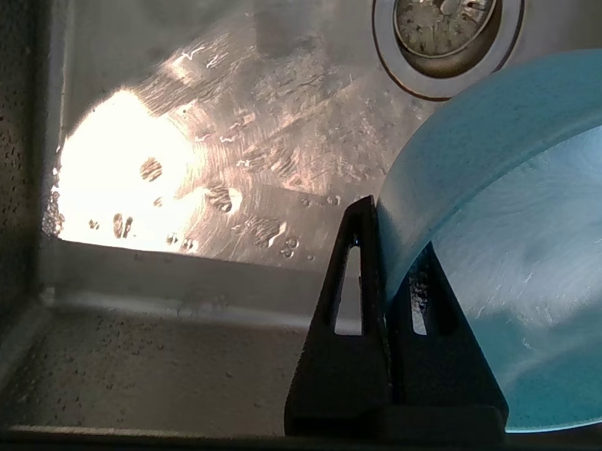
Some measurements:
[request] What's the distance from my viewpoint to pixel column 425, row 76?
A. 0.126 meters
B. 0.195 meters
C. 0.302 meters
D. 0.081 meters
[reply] C
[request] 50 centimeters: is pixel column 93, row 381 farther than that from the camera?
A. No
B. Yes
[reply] A
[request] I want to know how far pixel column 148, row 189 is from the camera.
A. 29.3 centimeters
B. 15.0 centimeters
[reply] A
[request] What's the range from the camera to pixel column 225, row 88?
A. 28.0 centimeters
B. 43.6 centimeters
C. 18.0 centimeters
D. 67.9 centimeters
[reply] A
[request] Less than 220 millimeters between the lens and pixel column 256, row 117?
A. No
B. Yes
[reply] A
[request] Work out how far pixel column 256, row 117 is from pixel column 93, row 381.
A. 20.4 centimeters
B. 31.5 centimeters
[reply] A
